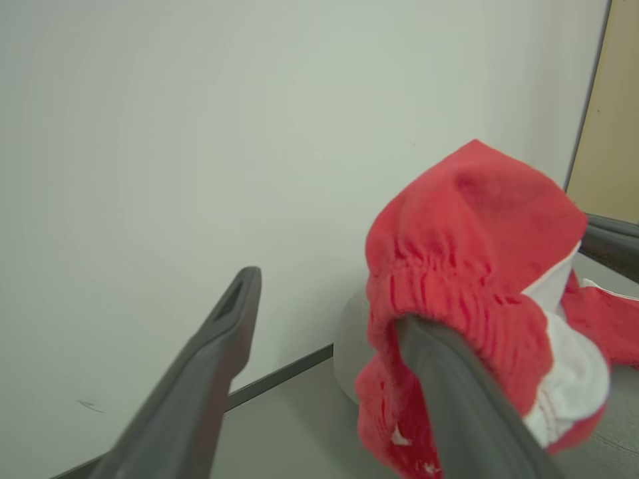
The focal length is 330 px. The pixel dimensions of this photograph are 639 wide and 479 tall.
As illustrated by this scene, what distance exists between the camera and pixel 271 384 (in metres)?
0.909

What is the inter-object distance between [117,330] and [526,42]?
153.1 centimetres

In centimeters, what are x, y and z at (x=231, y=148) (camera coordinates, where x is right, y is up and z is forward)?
(-17.8, 18.6, 67.1)

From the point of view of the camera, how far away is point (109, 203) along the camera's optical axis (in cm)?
57.8

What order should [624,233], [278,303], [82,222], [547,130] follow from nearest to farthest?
[624,233], [82,222], [278,303], [547,130]

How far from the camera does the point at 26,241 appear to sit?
0.524 metres

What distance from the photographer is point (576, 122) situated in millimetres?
1560

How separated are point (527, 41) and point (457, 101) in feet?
1.445

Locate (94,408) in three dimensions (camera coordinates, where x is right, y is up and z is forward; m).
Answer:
(-0.468, -0.353, 0.652)

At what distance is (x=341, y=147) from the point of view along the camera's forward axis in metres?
0.814

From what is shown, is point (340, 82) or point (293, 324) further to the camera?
point (293, 324)

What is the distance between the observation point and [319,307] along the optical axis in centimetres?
93.7

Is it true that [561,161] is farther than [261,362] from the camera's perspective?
Yes

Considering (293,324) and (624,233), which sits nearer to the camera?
(624,233)

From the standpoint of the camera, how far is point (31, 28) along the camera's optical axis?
0.459 metres

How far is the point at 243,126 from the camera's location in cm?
67.1

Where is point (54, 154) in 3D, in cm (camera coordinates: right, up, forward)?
(-42.2, 13.6, 51.7)

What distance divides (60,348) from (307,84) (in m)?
0.719

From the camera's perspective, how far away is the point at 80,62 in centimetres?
50.2

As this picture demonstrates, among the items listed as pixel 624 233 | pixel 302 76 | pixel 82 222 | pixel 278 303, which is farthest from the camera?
pixel 278 303

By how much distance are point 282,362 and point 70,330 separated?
0.517 m

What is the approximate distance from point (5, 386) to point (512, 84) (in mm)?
1628

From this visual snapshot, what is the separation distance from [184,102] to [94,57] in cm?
14.4
